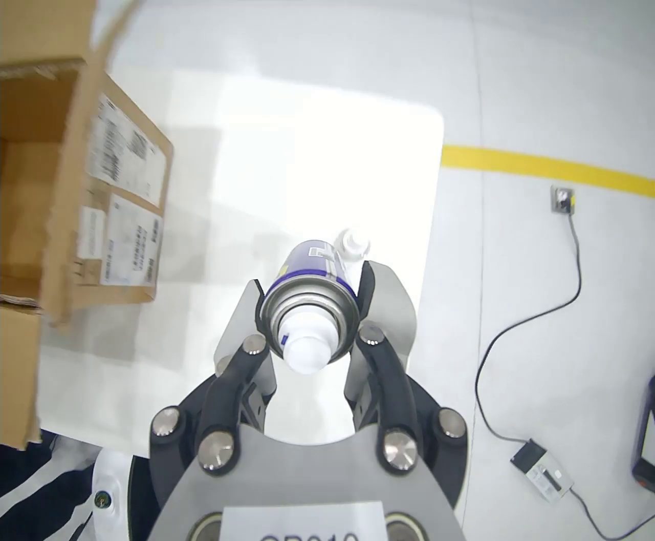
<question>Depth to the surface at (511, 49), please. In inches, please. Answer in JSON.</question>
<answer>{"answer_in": 44}</answer>
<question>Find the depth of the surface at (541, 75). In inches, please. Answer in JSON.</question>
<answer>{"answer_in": 43}</answer>
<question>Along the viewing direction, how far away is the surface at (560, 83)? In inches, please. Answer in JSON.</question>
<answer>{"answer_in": 44}</answer>
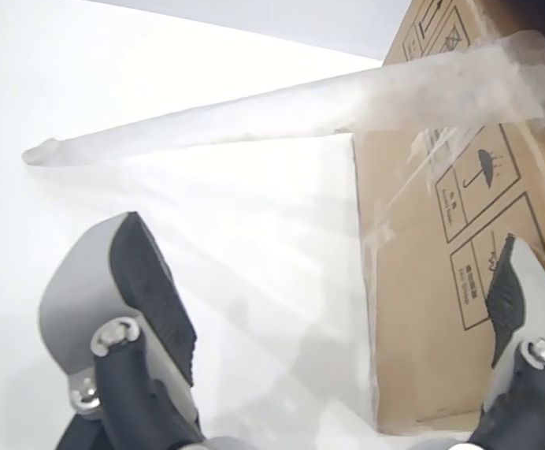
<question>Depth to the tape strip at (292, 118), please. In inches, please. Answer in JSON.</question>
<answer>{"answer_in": 7}</answer>
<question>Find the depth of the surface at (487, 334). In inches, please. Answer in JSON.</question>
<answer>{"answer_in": 5}</answer>
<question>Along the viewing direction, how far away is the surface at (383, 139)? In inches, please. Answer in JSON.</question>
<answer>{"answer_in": 10}</answer>
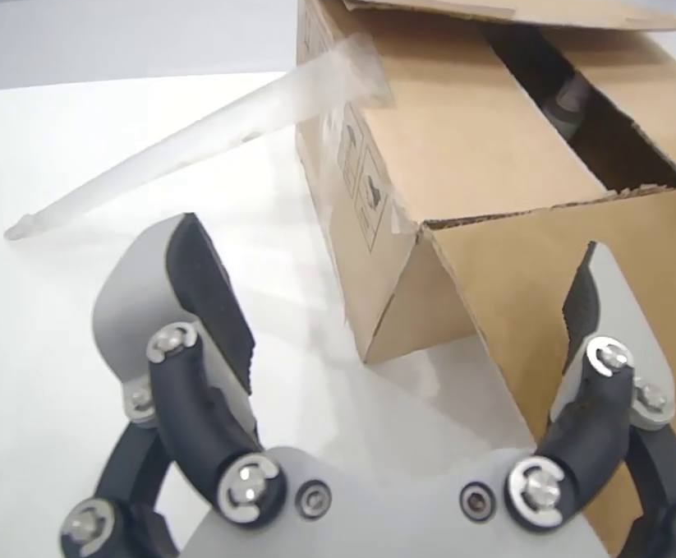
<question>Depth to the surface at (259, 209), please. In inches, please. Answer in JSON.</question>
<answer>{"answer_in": 13}</answer>
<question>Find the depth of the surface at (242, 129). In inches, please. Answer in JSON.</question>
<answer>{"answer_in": 9}</answer>
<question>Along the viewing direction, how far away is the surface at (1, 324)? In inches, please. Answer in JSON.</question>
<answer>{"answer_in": 11}</answer>
